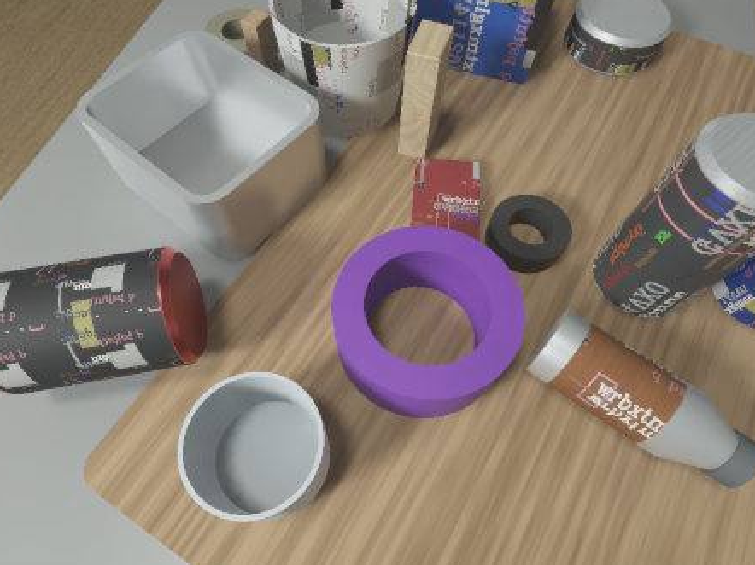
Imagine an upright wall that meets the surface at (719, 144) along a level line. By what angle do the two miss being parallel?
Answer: approx. 89 degrees
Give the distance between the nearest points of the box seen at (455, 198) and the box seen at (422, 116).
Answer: approx. 0.7 cm
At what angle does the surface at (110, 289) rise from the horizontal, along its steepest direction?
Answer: approx. 5 degrees
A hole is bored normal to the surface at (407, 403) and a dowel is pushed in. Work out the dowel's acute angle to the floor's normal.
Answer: approx. 89 degrees
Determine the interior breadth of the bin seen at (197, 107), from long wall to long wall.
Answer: approx. 10.6 cm
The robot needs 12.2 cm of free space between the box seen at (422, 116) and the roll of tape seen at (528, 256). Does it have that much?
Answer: no
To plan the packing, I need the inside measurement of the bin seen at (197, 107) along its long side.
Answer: approx. 13.2 cm
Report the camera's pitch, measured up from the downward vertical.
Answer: approx. 29 degrees
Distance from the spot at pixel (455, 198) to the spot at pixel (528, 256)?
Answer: approx. 7.4 cm
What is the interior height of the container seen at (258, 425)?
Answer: approx. 5.2 cm
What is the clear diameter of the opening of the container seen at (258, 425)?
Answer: approx. 6.8 cm
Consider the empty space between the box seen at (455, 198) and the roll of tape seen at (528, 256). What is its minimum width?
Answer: approx. 0.6 cm
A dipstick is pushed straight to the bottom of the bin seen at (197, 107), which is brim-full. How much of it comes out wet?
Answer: approx. 5.9 cm
